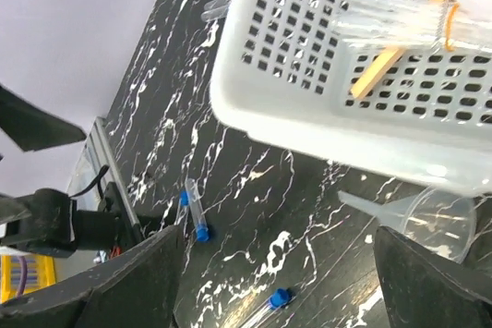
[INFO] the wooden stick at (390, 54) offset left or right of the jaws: 8.2 cm right
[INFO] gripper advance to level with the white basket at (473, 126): 9.5 cm
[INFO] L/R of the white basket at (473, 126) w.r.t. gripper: right
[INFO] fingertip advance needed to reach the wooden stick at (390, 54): 16.1 cm
